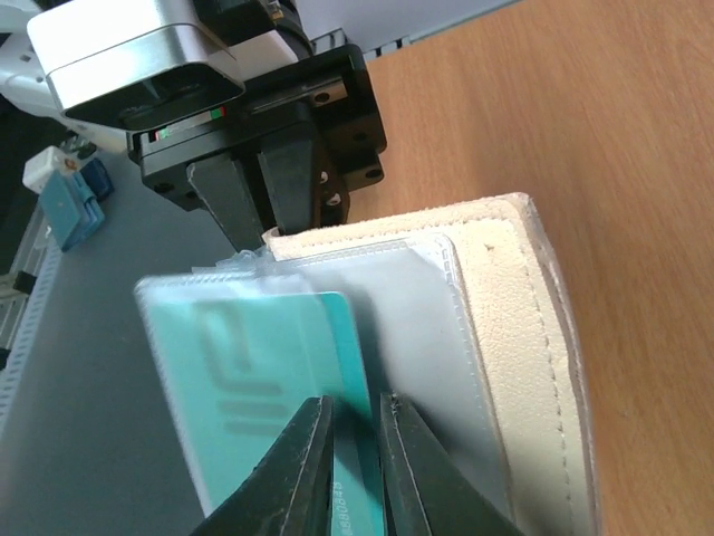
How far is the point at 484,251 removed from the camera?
82 millimetres

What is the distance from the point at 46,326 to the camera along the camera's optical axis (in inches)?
23.28

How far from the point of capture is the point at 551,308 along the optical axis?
79mm

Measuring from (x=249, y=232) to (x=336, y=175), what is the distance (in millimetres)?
50

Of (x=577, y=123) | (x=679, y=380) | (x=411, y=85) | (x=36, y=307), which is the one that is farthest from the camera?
(x=36, y=307)

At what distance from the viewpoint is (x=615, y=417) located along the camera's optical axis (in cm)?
29.2

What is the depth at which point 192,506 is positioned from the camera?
0.390m

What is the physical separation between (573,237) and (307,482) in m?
0.354

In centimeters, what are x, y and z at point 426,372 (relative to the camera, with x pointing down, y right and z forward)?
(2.2, 1.5, 9.0)

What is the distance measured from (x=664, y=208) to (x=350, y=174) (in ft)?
0.911

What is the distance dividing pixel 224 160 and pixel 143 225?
50.0cm

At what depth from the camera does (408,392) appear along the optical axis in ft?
0.305

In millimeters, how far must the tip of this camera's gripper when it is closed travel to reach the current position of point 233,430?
35

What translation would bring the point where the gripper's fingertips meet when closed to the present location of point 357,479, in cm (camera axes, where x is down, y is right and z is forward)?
(1.5, 0.0, 0.5)

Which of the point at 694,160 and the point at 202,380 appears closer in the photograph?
the point at 202,380

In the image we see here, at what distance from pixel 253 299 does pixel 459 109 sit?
1.404 ft

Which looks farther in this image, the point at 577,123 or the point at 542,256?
the point at 577,123

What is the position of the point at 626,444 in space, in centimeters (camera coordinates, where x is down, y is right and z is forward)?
(11.7, 17.8, 28.3)

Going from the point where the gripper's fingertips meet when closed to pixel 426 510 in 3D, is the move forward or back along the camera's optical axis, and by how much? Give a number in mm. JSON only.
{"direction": "back", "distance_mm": 42}

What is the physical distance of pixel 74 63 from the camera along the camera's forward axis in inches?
4.17

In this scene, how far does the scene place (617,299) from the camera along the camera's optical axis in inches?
12.72

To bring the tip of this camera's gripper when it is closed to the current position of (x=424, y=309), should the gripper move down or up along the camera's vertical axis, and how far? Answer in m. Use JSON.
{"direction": "up", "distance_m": 0.025}

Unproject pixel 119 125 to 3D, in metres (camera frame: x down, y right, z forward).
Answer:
(-0.043, -0.072, 0.134)

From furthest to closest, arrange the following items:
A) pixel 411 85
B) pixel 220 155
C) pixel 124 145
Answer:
pixel 124 145
pixel 411 85
pixel 220 155

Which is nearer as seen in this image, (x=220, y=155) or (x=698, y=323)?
(x=220, y=155)

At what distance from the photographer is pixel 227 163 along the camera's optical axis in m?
0.162

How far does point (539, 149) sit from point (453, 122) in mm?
98
